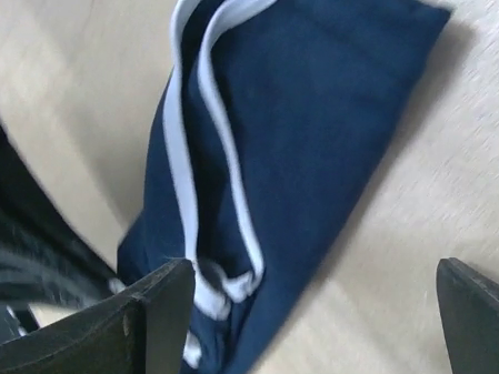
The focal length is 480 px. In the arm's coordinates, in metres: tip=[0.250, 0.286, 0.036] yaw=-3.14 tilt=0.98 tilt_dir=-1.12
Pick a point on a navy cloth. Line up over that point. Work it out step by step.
Navy cloth: pixel (319, 63)
Spot straight below the gripper: (354, 259)
Offset right in the picture ≈ -0.004 m
Offset up in the picture ≈ 0.065 m
Picture right, in the arm's axes = (cos(yaw), sin(yaw)) = (cos(-3.14), sin(-3.14)) = (-1.000, -0.002)
Picture up, in the arm's axes = (-sin(yaw), cos(yaw)) = (0.002, -1.000)
Move = offset right × picture right + offset up × picture up = -0.004 × (-1.000, -0.002) + 0.065 × (0.002, -1.000) = (0.004, -0.065) m
Target = tip + move = (0.250, 0.286) + (0.004, -0.065) = (0.254, 0.221) m
Distance to move = √(0.004² + (-0.065)²) = 0.065 m
Lined up to begin with (within 0.02 m)? 0.065 ≥ 0.02, so no
